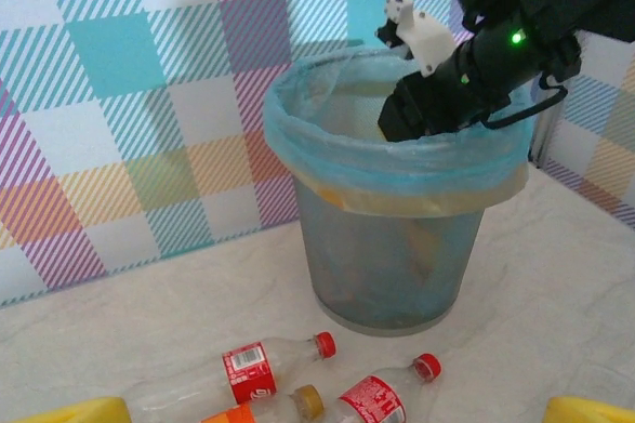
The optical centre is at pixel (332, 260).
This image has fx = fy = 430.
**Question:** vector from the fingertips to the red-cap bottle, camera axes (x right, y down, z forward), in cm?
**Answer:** (3.8, 11.5, 32.5)

